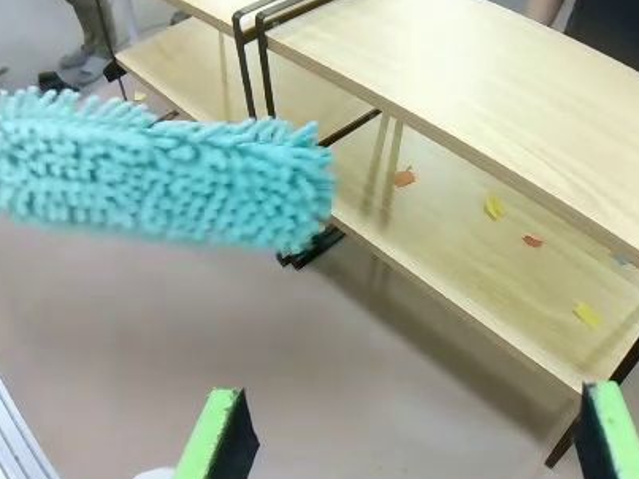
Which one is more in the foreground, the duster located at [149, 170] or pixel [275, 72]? duster located at [149, 170]
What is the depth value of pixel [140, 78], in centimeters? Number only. 79.4
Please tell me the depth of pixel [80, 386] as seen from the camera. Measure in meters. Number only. 0.656
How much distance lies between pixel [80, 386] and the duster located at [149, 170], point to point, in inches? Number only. 14.7
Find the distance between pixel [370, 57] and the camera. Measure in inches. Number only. 18.0
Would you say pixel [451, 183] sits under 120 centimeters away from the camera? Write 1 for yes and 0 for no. 1
